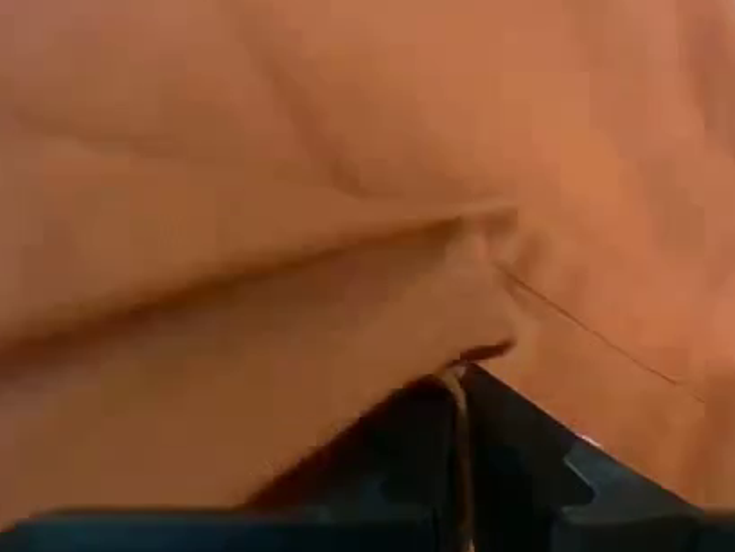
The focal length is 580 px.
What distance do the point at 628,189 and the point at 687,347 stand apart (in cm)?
4.7

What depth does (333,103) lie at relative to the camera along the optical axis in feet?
0.396

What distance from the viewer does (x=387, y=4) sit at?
0.124 meters

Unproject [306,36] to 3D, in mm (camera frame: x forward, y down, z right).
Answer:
(118, -48, -12)

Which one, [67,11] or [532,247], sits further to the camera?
[532,247]

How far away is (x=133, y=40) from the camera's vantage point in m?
0.106

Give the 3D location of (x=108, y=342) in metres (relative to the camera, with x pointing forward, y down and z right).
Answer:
(0.103, 0.012, -0.045)

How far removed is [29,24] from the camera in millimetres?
101

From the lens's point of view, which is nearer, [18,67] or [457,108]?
[18,67]

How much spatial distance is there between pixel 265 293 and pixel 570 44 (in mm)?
95

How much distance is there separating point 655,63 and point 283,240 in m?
0.110

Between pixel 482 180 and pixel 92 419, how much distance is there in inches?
3.63

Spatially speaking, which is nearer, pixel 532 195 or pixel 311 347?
pixel 311 347

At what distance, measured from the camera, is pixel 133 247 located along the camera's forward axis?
0.335 ft

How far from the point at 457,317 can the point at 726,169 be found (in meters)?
0.096

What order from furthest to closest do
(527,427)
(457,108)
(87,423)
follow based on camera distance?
1. (457,108)
2. (87,423)
3. (527,427)

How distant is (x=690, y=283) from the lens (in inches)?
6.09

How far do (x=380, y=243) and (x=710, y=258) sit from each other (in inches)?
3.85

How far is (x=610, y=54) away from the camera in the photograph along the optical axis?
0.474 feet

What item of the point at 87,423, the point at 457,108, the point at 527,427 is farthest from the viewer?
the point at 457,108

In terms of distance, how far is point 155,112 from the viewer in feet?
0.357

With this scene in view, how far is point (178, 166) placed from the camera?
10.9cm

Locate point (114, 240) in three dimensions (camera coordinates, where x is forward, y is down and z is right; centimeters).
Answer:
(10.1, -0.6, -4.3)
